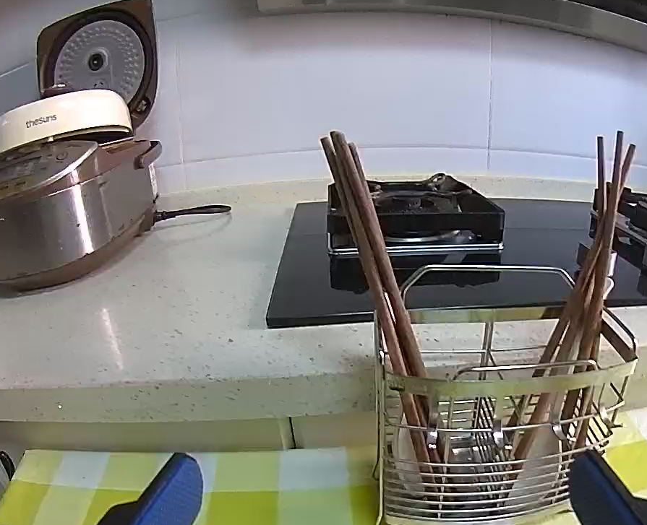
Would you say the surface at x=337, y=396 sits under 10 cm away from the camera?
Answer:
No.
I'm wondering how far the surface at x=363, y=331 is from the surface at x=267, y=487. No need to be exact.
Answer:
15 cm.
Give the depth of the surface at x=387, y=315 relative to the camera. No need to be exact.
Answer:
25 cm.
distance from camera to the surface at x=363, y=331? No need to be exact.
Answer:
36 cm.
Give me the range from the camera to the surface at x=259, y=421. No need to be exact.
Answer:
35 cm.
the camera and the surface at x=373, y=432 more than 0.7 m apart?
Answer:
No.
